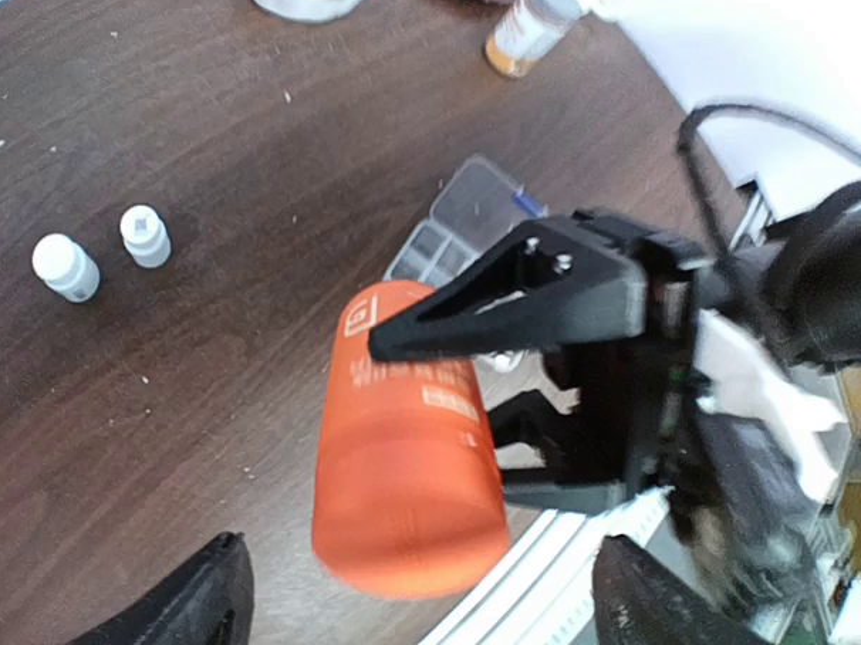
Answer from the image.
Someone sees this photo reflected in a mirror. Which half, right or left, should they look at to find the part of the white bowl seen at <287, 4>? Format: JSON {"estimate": "right"}
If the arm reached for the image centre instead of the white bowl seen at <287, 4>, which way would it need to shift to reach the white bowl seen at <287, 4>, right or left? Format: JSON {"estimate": "left"}
